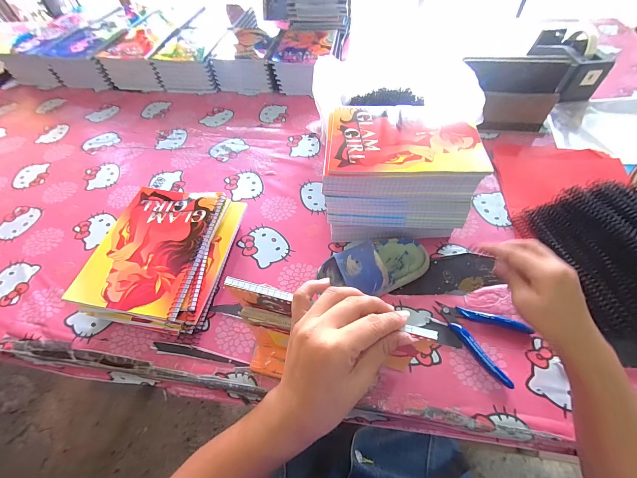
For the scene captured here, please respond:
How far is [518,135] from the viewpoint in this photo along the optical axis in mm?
617

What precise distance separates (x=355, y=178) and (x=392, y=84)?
0.371 meters

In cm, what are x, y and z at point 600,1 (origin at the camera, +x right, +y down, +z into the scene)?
(136.2, -114.7, 137.1)

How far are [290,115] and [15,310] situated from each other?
2.095 ft

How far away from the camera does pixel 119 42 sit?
818 millimetres

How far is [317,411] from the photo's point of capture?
0.204 m

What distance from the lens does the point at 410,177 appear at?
1.182ft

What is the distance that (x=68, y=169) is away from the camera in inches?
25.04

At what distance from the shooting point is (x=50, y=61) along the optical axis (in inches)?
31.71

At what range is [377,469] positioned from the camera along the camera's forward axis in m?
0.412

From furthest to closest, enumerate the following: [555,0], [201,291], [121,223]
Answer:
[555,0], [121,223], [201,291]

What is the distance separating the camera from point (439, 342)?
1.247ft

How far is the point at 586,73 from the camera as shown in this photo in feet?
2.056

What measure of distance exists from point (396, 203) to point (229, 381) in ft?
1.058

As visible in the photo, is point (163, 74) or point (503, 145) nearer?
point (503, 145)

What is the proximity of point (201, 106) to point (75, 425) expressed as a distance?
50.94 inches

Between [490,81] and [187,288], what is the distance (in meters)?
0.727

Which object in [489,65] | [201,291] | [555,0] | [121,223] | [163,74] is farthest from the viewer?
[555,0]

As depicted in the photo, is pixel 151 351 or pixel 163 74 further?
pixel 163 74

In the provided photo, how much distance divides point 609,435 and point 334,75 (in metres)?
0.647

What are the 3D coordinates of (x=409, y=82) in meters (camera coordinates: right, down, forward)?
(0.196, -0.339, 0.615)

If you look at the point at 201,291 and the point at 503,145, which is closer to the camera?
the point at 201,291

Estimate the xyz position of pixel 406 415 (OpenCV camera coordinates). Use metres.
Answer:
(0.103, 0.208, 0.335)
